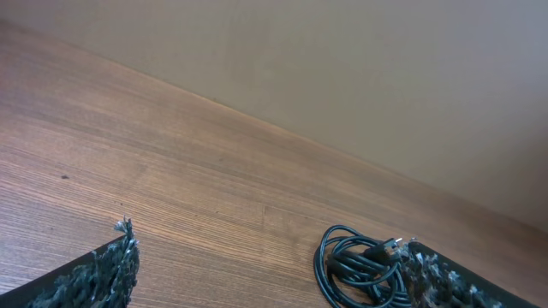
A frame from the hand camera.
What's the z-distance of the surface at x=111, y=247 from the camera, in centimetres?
8.1 centimetres.

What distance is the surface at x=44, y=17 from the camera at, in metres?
0.519 metres.

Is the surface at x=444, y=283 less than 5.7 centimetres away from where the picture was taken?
Nope.

